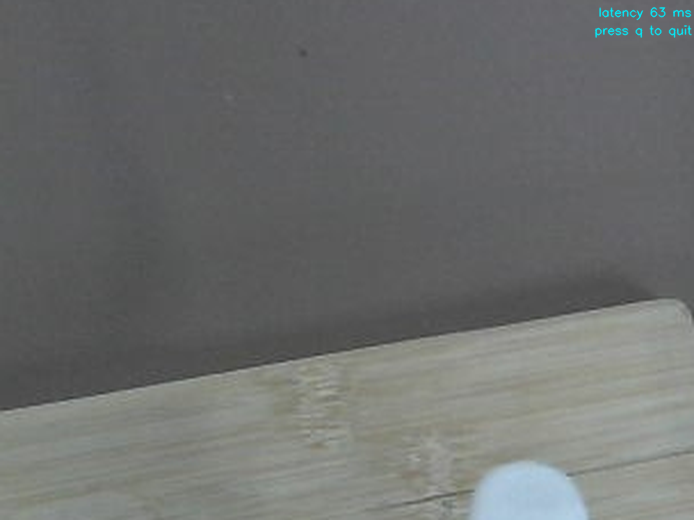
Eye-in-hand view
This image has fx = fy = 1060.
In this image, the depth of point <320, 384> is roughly 23.0cm.
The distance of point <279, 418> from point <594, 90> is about 10.6cm.
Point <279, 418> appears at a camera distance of 23.0cm.
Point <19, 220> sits 25.0cm from the camera.
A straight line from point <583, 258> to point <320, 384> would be 6.9cm long.
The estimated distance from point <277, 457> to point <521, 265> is 7.1cm.
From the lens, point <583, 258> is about 24.7cm away.
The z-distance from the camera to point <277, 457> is 22.9cm.
